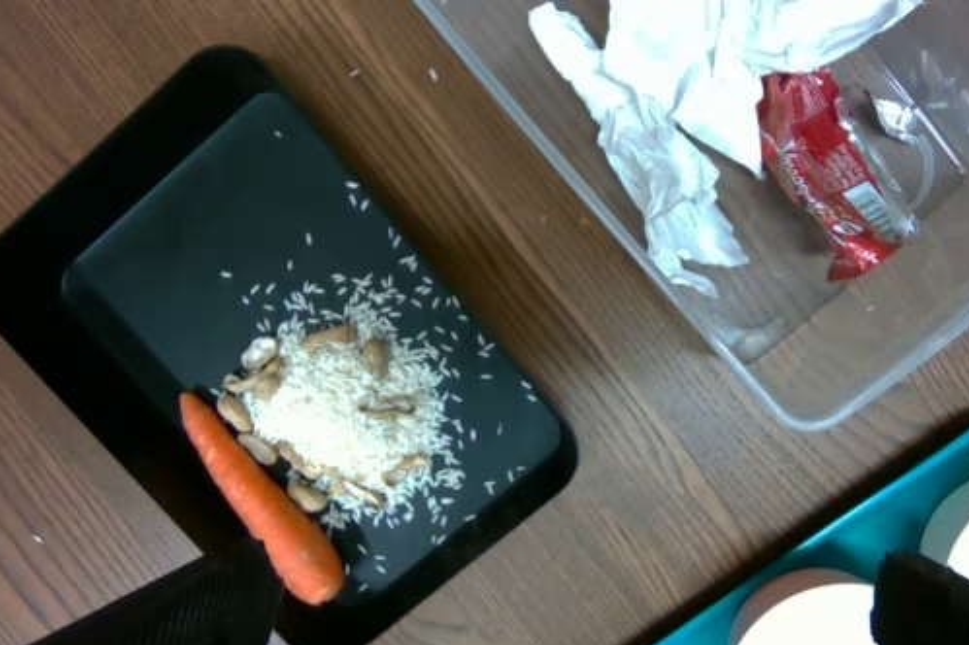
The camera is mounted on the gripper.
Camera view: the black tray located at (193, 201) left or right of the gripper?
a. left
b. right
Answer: a.
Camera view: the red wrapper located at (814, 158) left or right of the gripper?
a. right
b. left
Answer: a.
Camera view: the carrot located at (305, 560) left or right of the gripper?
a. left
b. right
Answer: a.
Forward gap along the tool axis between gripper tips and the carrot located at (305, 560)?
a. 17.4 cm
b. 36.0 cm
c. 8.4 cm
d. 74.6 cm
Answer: a.
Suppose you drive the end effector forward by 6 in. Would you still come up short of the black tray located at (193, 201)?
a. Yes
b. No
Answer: a.
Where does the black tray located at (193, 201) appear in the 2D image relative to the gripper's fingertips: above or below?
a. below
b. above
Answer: b.
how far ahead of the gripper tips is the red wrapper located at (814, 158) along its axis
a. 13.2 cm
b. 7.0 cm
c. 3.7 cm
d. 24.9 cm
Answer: d.
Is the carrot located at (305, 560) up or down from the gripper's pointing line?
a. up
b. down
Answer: b.
